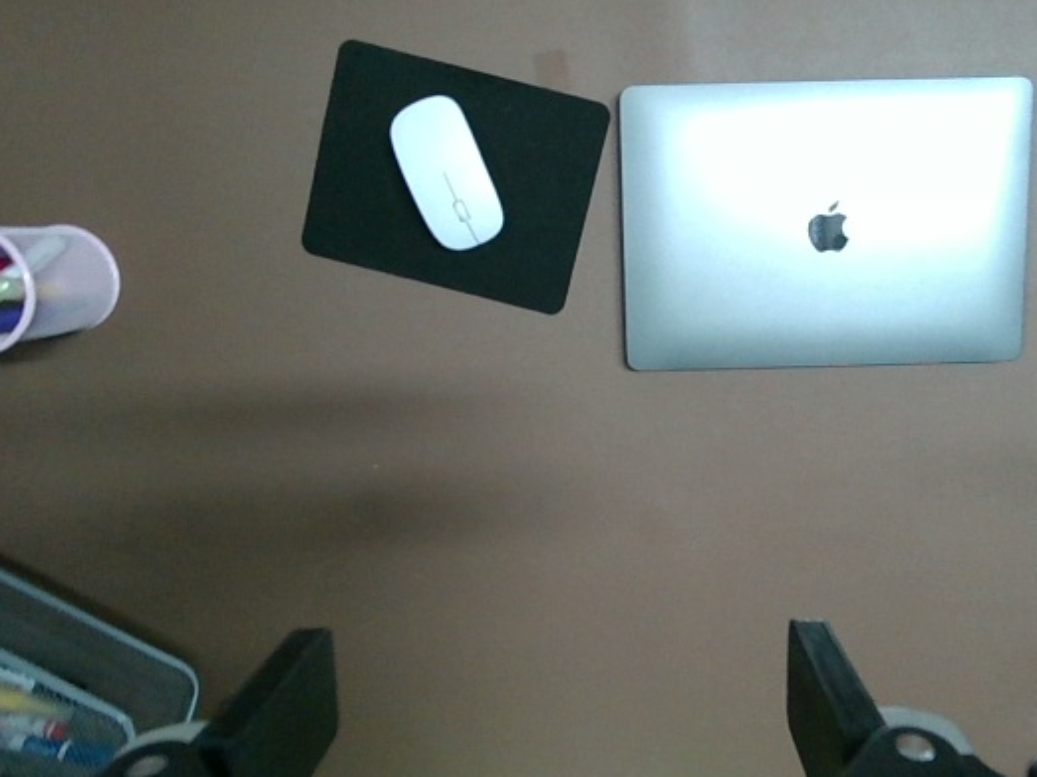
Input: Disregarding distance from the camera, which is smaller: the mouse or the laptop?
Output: The mouse.
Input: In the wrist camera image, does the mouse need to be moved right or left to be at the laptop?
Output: Right.
